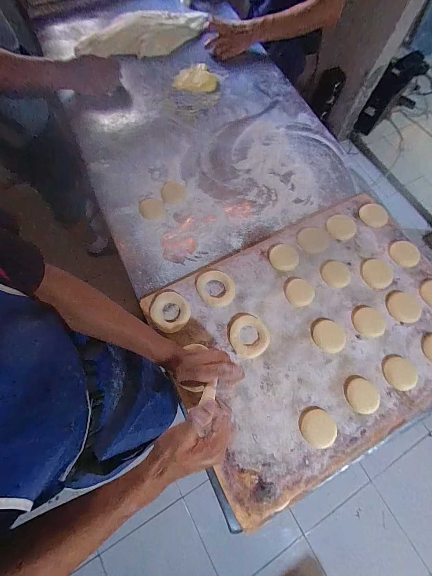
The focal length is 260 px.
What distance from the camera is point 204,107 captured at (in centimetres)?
74.7

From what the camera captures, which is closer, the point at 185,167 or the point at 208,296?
the point at 208,296

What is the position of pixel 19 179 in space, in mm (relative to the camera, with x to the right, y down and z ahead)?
(-742, -409, 972)

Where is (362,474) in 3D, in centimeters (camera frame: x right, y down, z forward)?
(68.7, 87.3, 120.6)

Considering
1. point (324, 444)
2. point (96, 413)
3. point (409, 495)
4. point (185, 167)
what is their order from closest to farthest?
1. point (96, 413)
2. point (324, 444)
3. point (185, 167)
4. point (409, 495)

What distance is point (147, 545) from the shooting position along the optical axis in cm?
110.6

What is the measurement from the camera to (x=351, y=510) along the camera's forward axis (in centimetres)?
115.7

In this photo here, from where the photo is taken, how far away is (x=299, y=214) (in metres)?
0.632

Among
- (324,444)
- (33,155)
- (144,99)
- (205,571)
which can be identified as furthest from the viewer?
(205,571)

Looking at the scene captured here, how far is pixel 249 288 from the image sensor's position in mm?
540

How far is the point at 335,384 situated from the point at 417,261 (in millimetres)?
344

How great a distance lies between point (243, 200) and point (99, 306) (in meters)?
0.423

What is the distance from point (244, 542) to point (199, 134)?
1.600 m

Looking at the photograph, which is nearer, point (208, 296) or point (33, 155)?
point (208, 296)

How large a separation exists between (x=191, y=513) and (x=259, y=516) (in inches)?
39.38

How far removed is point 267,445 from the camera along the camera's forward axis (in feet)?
1.442

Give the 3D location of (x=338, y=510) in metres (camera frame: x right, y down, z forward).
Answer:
(0.553, 1.006, 1.163)

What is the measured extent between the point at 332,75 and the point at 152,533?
8.760 feet

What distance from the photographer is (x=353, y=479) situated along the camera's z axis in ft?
3.949

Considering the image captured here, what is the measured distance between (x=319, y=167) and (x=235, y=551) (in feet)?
5.000

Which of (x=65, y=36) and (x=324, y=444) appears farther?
(x=65, y=36)

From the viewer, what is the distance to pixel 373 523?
3.728ft

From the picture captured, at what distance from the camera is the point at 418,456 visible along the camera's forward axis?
4.173ft
